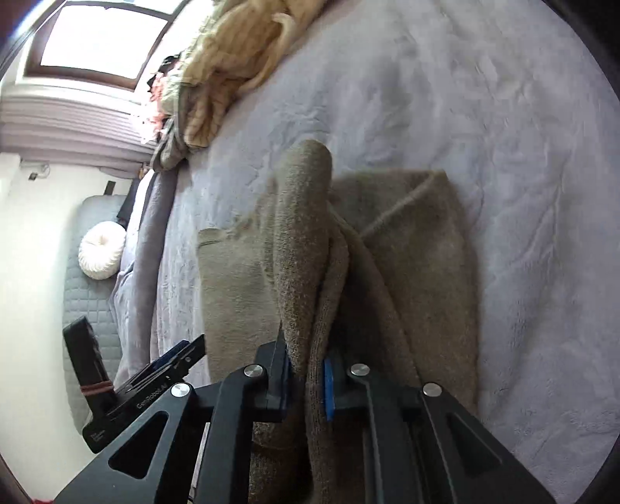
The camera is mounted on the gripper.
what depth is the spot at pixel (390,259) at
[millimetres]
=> 129mm
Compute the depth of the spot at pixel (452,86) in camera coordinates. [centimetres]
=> 11.5cm
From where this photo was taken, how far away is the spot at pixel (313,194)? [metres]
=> 0.103m
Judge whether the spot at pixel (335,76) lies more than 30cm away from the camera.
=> No
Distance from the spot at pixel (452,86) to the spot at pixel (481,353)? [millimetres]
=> 186mm
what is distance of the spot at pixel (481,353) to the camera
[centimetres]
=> 10.3cm
